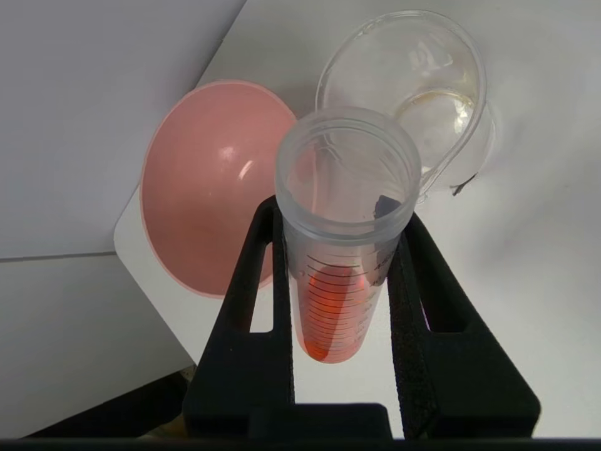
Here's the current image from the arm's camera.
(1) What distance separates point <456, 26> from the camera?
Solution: around 0.175 meters
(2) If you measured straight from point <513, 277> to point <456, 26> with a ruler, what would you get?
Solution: around 0.163 meters
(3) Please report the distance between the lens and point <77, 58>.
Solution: around 0.291 meters
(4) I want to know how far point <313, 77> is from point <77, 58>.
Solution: around 0.177 meters
